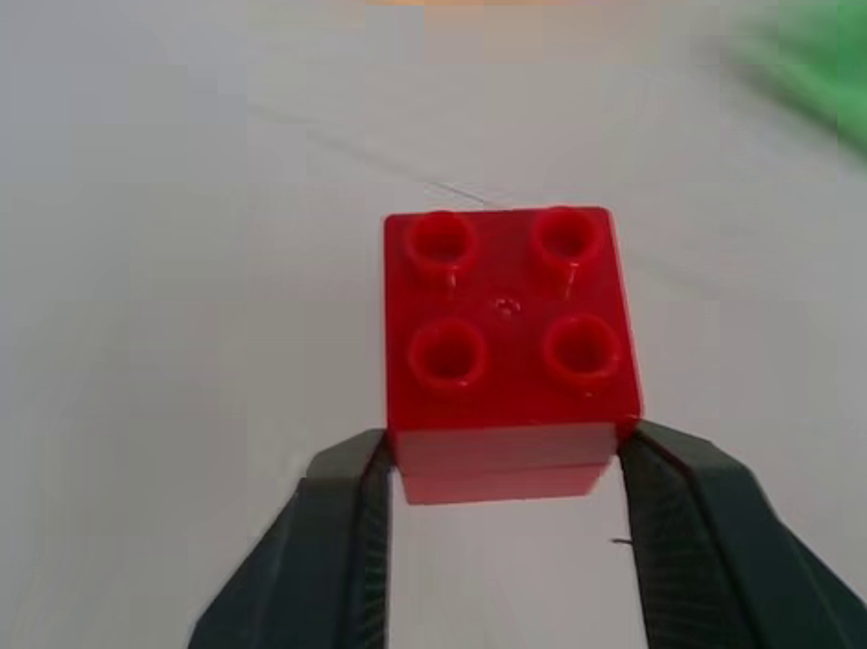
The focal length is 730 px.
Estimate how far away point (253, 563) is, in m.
0.069
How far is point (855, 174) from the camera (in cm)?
27.2
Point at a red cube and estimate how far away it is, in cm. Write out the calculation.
Location: (510, 351)
Edges: (385, 360), (634, 349)
Apparent size = √((634 − 385)² + (360 − 349)²) = 249 px
Actual size ≈ 3.1 cm
Depth = focal length × actual size / apparent size = 730 × 3.1 / 249 = 9.1 cm
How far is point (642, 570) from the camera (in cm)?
8.8
